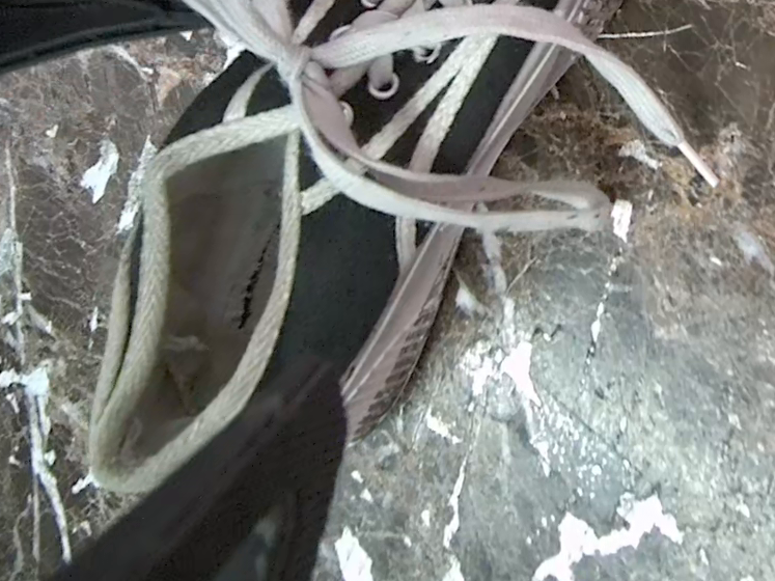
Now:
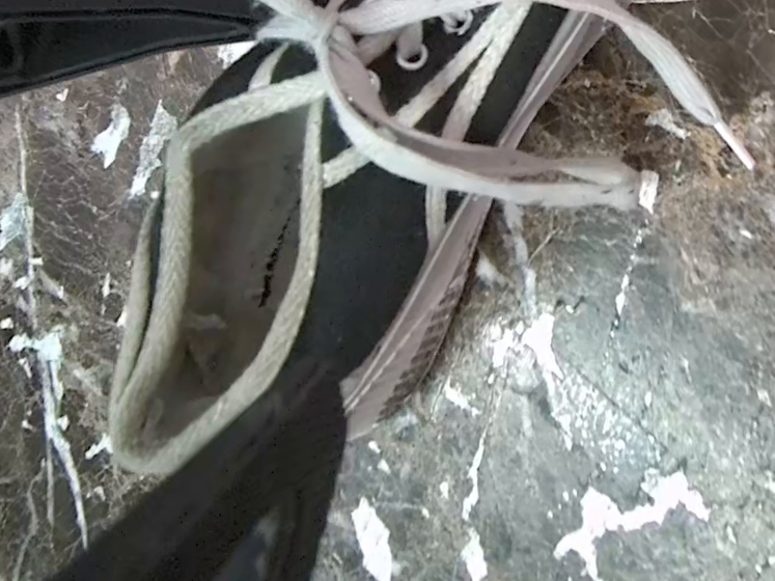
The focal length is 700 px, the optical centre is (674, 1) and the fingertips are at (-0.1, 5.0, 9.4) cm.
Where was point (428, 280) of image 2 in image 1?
[402, 302]
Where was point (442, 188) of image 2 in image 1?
[411, 218]
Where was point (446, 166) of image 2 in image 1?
[412, 199]
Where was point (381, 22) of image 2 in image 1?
[352, 55]
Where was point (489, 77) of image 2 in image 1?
[456, 106]
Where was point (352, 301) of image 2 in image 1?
[325, 322]
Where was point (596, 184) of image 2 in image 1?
[571, 214]
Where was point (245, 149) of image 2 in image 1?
[223, 177]
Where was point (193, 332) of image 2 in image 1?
[172, 353]
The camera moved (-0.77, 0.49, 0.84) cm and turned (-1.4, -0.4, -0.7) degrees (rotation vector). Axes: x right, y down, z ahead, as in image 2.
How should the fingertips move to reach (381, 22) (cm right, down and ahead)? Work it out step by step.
Match in image 1: (352, 55)
Lens distortion: small, but non-square pixels can throw off triangulation
Depth ≈ 18.0 cm
Right of the camera = (x - centre x) * depth / focal length = (381 - 674) * 18.0 / 700 = -7.5 cm
Down from the camera = (y - centre y) * depth / focal length = (22 - 1) * 18.0 / 700 = 0.5 cm
From the fingertips = (right, down, depth) - fingertips = (-7.5, 0.5, 18.0) - (-0.1, 5.0, 9.4) = (-7.4, -4.5, 8.6) cm
If I closed now, would that point be between the fingertips? no
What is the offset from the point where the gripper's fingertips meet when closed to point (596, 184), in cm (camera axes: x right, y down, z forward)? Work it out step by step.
Match in image 1: (571, 214)
Lens distortion: small
With the camera's turn undone = (571, 214) rotated by (1.4, 0.4, 0.7) degrees = (574, 194)
Parallax in x = 574 - 596 = -22 px
Pixels from centre = 574 - 674 = -100 px
Depth = (focal length * move right - pixels from centre * move ahead) / parallax = (700 * (-0.77) - (-100) * 0.84) / (-22) = (-539 - (-84)) / (-22) = -455 / (-22) = 20.7 cm
Right of the camera ≈ -2.3 cm
Down from the camera ≈ 5.1 cm
From the fingertips = (right, down, depth) - fingertips = (-2.3, 5.1, 20.7) - (-0.1, 5.0, 9.4) = (-2.2, 0.1, 11.3) cm
If I closed now, would that point be between the fingertips? no
